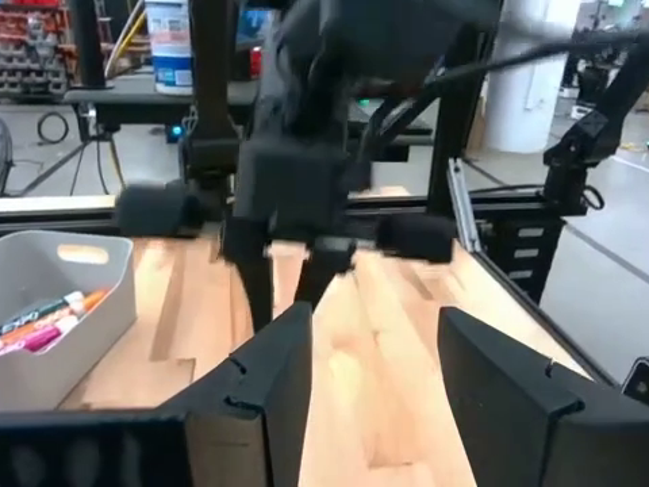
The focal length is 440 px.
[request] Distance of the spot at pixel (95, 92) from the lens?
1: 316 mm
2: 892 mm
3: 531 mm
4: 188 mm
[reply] 2
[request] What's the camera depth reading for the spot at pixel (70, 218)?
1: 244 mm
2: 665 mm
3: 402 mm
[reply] 2
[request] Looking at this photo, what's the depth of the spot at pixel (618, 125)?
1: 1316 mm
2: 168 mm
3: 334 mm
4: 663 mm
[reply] 4
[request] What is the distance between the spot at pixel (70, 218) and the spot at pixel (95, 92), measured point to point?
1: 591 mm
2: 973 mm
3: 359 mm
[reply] 3
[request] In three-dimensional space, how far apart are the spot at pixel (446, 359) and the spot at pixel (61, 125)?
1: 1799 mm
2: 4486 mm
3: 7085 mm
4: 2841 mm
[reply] 2
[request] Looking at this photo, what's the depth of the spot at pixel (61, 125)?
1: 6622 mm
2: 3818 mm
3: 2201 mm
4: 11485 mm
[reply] 2
